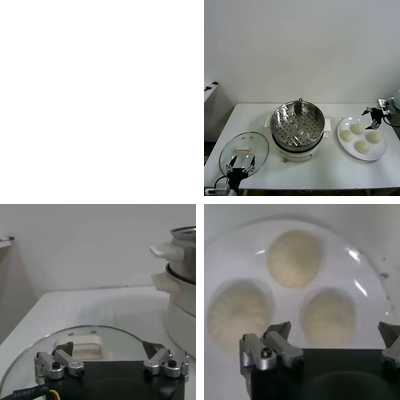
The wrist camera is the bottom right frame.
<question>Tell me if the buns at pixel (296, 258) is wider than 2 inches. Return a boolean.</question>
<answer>True</answer>
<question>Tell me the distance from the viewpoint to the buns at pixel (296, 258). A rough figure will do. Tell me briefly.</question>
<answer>Somewhere near 13 inches.</answer>
